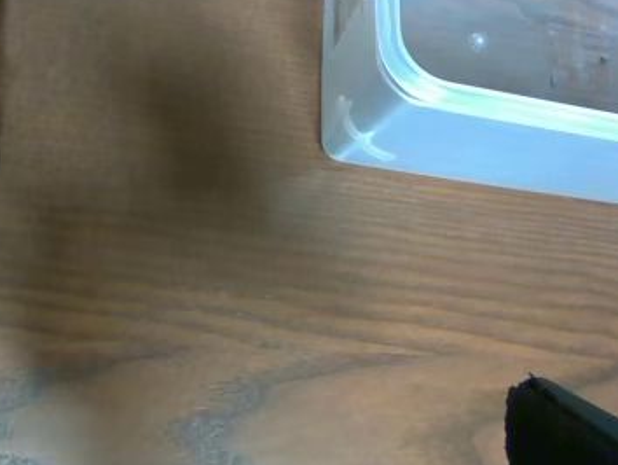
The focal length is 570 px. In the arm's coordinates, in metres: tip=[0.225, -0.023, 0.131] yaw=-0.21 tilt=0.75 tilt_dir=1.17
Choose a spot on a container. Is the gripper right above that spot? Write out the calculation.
Container: at (556, 20)
Spot straight below the gripper: (160, 385)
Offset right in the picture ~ 0.212 m
Offset up in the picture ~ 0.196 m
Picture right, in the arm's axes = (cos(yaw), sin(yaw)) = (cos(-0.21), sin(-0.21)) = (0.978, -0.208)
Picture up, in the arm's axes = (-sin(yaw), cos(yaw)) = (0.208, 0.978)
Move = offset right * picture right + offset up * picture up = 0.212 * (0.978, -0.208) + 0.196 * (0.208, 0.978) = (0.248, 0.148) m
New position = tip + move = (0.225, -0.023) + (0.248, 0.148) = (0.473, 0.125) m
Distance to move = sqrt(0.248**2 + 0.148**2) = 0.289 m
Lined up (within 0.02 m)? 0.289 >= 0.02, so no
